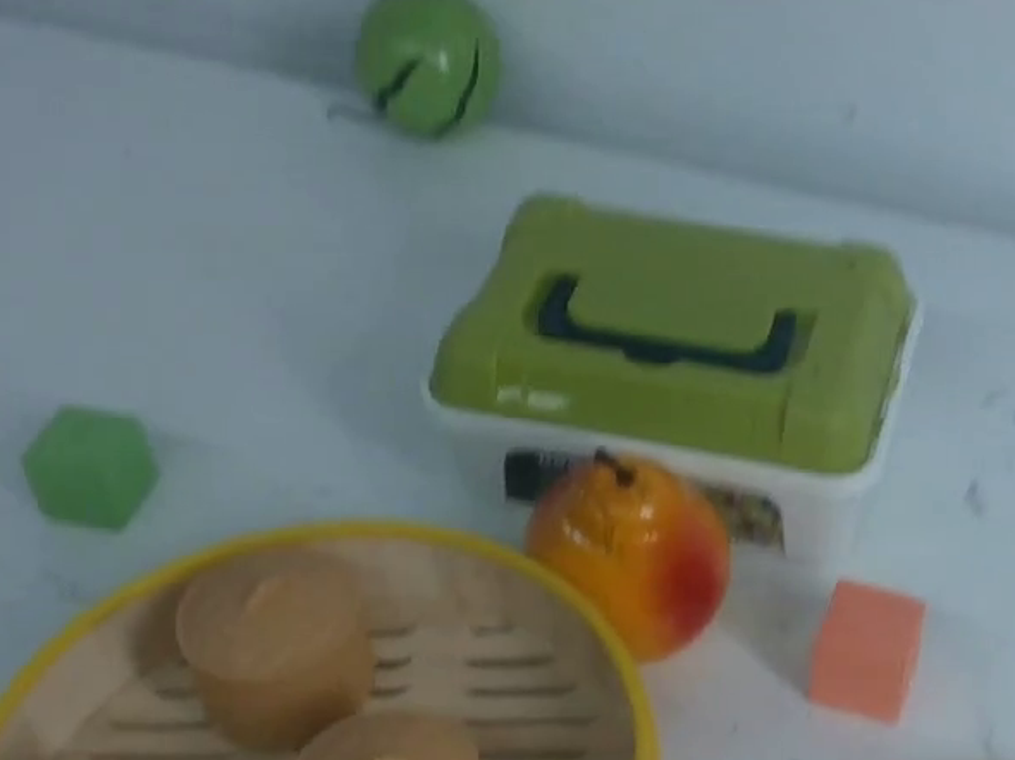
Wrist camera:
From where this photo was taken, how far away is the lid at (x=676, y=332) (millimetres)? -> From the lens, the lid at (x=676, y=332) is about 640 millimetres away.
Please tell me how long the lid at (x=676, y=332) is. Give it in millimetres. -> In real life, the lid at (x=676, y=332) is about 178 millimetres long.
